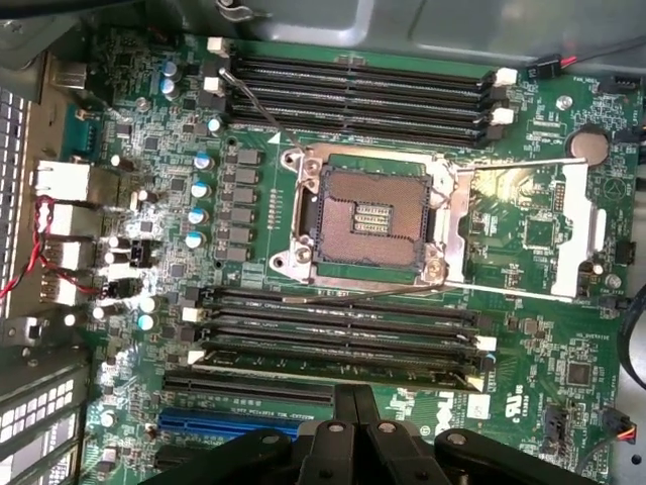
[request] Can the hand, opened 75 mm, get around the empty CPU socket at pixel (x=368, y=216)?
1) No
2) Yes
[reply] 2) Yes
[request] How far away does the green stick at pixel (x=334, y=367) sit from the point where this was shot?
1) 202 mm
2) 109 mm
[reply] 1) 202 mm
